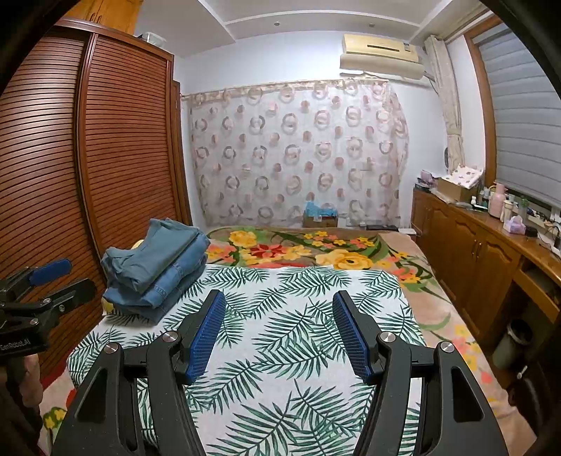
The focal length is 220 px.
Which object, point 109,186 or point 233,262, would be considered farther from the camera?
point 233,262

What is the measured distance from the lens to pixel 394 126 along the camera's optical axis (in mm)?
1764

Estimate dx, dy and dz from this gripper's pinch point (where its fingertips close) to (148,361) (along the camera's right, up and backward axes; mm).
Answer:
(-49, -9, 68)

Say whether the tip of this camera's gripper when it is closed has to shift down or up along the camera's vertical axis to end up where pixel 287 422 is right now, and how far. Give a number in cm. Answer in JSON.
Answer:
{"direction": "down", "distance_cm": 20.2}

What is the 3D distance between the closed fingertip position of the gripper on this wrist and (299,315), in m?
0.310

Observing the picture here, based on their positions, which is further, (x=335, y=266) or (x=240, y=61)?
(x=240, y=61)

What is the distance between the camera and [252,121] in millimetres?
1993

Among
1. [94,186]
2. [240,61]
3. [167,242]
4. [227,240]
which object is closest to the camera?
[167,242]

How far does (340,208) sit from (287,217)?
57.6 cm

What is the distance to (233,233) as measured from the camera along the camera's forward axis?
1.584 metres

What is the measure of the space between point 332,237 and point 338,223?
2.438 feet

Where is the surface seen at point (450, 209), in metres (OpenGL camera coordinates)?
(1.369, 0.239, -1.325)

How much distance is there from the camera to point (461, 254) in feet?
3.830

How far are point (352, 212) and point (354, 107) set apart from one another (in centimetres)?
109.3

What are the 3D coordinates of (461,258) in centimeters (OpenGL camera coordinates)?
(134.0, -14.2, -116.2)

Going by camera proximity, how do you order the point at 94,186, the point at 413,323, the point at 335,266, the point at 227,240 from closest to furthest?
1. the point at 413,323
2. the point at 94,186
3. the point at 335,266
4. the point at 227,240

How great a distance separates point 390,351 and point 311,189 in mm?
2211

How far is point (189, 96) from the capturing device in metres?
1.942

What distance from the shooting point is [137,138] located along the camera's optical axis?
92.1 centimetres

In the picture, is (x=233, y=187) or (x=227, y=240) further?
(x=233, y=187)

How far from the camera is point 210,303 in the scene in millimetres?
104

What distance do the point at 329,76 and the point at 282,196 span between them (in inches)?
54.87

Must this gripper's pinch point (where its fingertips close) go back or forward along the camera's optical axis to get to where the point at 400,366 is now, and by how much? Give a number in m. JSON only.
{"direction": "back", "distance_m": 0.069}

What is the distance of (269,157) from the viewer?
2.120 meters

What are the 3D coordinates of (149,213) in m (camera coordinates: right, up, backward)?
(-0.745, 0.149, -1.097)

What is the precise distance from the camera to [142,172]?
1.009 m

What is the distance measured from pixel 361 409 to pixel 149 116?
4.928 feet
